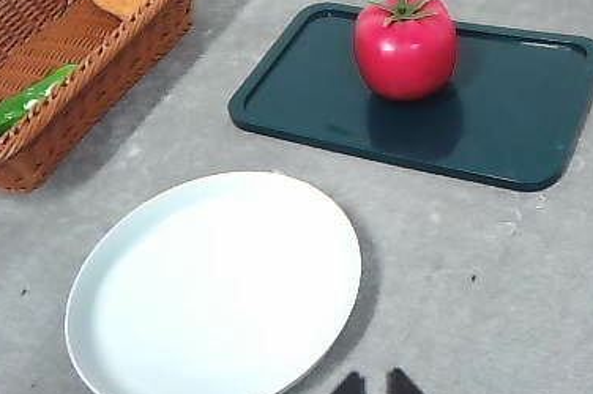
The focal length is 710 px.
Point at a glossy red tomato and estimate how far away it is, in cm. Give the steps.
Location: (406, 46)
Edges: (359, 73), (451, 17)
Apparent size = sqrt((451 - 359)^2 + (73 - 17)^2) = 108 px
Real size ≈ 7.6 cm
Depth = focal length * real size / apparent size = 710 * 7.6 / 108 = 50.0 cm
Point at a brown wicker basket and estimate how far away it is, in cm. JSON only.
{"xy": [11, 46], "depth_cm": 65.1}
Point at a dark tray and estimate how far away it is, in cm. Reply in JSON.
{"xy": [518, 111], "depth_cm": 52.2}
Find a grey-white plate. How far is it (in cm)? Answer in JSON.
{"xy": [213, 292], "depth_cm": 45.3}
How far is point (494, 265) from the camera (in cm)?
44.2
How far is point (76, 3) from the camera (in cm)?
69.3
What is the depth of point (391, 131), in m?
0.527
